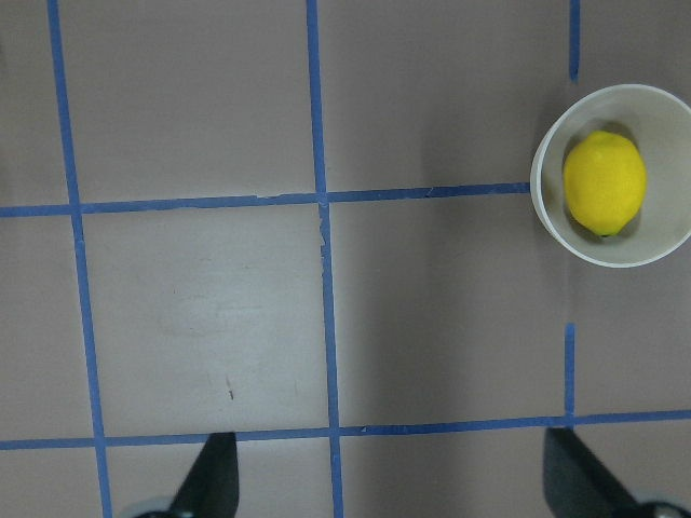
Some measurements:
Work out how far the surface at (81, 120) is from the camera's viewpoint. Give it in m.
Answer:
0.473 m
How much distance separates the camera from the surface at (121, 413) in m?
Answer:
0.510 m
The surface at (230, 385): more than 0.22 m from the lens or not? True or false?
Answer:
True
